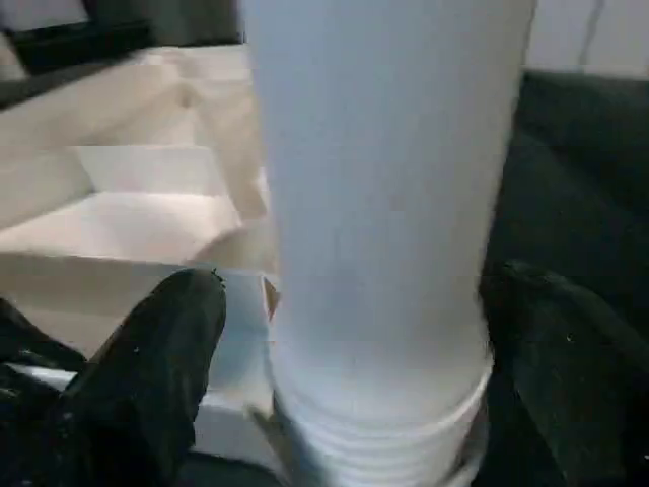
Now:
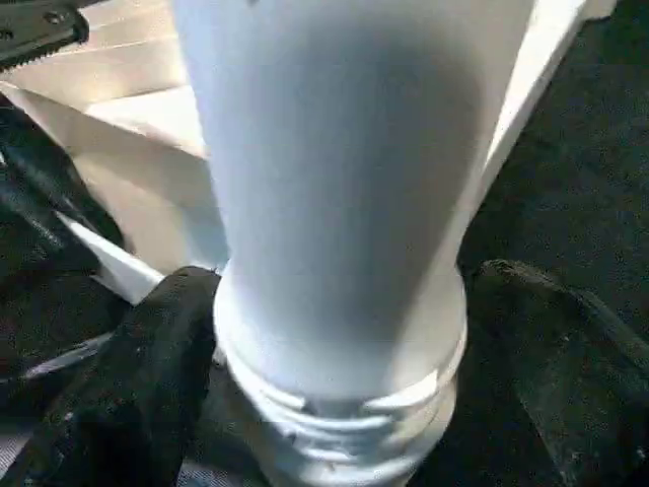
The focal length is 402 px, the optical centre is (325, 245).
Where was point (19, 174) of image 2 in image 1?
out of view
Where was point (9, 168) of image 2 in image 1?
out of view
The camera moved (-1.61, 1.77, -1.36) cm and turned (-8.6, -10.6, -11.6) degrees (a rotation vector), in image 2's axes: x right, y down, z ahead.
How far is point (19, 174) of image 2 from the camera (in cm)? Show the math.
Match in image 1: out of view, so can't triangulate
Estimated depth ≈ 13.8 cm
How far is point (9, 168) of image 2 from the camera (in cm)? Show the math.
Match in image 1: out of view, so can't triangulate
Estimated depth ≈ 13.8 cm
